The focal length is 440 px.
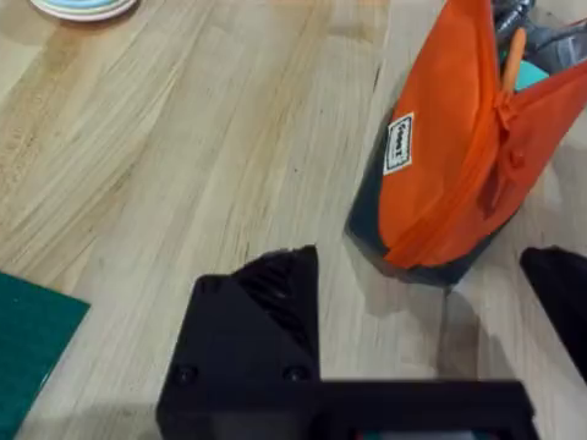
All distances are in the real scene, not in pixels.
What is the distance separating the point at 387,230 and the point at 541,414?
0.136 metres

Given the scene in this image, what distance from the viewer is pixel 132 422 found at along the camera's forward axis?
0.220m

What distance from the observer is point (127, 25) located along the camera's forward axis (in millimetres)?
333

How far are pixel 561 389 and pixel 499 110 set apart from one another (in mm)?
167

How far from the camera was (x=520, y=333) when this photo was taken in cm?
26.2

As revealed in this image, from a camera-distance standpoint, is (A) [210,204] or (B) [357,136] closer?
(A) [210,204]

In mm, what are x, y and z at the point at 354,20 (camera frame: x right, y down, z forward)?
(50, -165, 367)

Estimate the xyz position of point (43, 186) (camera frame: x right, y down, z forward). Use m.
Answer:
(-0.145, -0.020, 0.269)

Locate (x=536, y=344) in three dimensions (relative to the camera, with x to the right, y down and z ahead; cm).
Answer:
(14.7, 7.5, 26.0)

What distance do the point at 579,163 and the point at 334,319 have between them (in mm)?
232

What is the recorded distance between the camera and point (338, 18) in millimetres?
364

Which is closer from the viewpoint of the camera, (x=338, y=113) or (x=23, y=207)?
(x=23, y=207)

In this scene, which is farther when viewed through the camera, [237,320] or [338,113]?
[338,113]

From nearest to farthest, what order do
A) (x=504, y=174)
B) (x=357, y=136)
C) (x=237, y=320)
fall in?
1. (x=237, y=320)
2. (x=504, y=174)
3. (x=357, y=136)

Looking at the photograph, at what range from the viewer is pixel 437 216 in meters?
0.221

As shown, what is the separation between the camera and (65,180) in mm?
273

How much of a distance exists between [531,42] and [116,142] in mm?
306

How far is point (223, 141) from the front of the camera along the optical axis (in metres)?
0.298

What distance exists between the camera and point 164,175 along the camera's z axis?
0.282 metres

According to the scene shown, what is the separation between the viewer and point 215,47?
1.095 ft

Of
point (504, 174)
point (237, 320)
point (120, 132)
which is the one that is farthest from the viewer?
point (120, 132)

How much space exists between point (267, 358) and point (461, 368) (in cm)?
17.9

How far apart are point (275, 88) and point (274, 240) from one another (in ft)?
0.392
